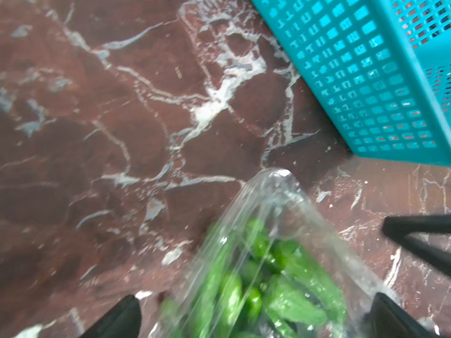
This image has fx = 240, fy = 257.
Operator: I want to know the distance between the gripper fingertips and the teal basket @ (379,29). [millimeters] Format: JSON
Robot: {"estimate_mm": 175}
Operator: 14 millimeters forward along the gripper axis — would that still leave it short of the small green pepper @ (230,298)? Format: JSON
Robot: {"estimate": true}
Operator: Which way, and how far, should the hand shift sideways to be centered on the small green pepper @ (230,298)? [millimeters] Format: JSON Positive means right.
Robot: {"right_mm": -14}
